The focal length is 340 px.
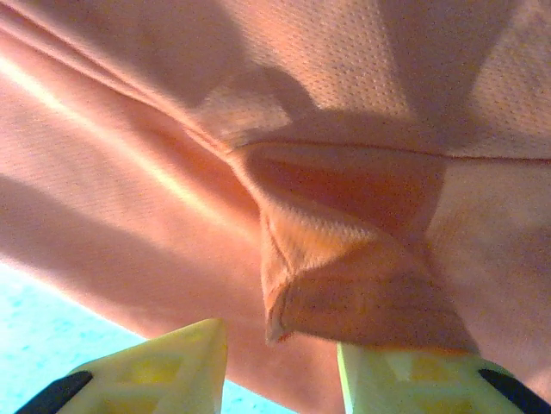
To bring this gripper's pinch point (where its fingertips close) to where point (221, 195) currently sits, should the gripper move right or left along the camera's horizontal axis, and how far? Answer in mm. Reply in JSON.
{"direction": "left", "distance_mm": 21}

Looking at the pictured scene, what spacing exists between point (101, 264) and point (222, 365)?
0.083m

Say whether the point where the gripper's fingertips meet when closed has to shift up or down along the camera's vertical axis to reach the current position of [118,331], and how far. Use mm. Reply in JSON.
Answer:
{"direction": "down", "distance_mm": 23}

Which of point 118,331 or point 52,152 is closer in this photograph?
point 52,152

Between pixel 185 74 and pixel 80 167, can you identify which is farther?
pixel 80 167

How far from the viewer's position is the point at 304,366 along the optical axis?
148mm

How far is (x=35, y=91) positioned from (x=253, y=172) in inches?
3.55

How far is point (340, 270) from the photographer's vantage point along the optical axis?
3.47 inches

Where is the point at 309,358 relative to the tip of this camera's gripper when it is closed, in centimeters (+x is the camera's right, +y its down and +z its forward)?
(1.3, 3.0, 5.4)

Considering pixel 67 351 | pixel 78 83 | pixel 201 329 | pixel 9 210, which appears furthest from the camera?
pixel 67 351

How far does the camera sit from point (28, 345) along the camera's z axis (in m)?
0.170

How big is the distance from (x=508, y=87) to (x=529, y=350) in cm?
9.0

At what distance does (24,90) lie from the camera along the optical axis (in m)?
0.122

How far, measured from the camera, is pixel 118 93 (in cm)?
11.3

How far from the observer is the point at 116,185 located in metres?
0.134

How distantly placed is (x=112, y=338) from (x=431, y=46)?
176 millimetres

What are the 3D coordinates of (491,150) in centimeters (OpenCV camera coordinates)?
(6.1, -1.7, 9.4)

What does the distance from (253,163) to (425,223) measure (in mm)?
58

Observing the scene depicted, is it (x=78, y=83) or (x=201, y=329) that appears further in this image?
(x=78, y=83)

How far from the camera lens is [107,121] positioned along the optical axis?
0.117m

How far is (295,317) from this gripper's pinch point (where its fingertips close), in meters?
0.012

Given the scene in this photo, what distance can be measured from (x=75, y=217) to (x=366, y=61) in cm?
12.8

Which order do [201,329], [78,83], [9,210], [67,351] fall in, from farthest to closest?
[67,351] → [9,210] → [78,83] → [201,329]

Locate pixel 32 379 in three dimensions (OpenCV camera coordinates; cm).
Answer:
(-13.1, 9.0, 17.9)

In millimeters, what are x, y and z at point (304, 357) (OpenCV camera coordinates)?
(12, 64, 147)

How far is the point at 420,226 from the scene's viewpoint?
107 mm

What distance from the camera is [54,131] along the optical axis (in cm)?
12.9
